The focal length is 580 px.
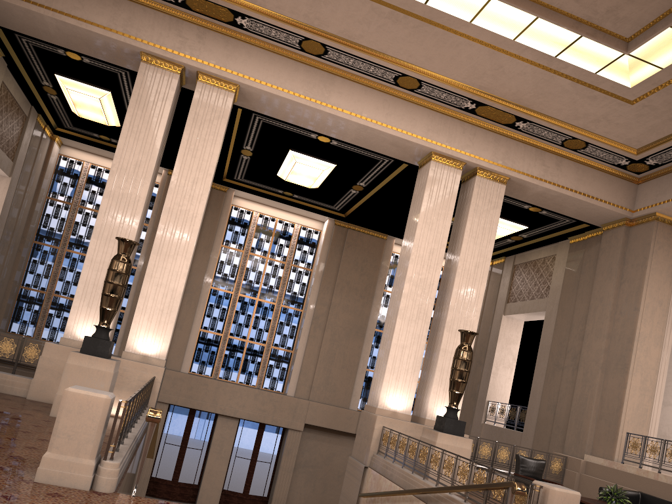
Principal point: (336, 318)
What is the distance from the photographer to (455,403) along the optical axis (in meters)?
10.1

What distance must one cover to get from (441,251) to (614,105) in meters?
4.00

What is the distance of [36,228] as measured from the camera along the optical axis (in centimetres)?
1653

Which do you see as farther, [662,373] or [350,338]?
[350,338]

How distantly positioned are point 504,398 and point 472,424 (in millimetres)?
1257

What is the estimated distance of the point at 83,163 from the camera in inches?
668

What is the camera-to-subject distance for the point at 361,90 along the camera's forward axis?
36.9 ft

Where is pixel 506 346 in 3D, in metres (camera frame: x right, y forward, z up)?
(5.11, 17.27, -0.83)

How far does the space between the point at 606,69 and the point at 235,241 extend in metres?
11.5

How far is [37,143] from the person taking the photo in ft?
50.2

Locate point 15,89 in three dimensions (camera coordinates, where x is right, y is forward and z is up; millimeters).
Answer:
(-7267, 13107, 5187)

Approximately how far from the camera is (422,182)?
11938 millimetres

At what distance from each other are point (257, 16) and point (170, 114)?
7.71ft

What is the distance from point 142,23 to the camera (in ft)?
33.7

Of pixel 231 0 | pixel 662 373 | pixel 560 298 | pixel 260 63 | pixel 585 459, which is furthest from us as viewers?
pixel 560 298

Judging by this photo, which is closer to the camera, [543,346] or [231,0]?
[231,0]

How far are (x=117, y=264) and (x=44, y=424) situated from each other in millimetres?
2575

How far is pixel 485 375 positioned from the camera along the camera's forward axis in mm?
17359

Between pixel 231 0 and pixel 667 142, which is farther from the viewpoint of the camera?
pixel 667 142

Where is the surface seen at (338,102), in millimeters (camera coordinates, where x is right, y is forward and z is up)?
(44, 11107, 4156)

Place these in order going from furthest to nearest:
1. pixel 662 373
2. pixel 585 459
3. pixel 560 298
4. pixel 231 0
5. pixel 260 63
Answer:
pixel 560 298, pixel 662 373, pixel 585 459, pixel 260 63, pixel 231 0

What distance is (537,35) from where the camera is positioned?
29.6ft

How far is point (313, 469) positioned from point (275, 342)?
13.5 ft
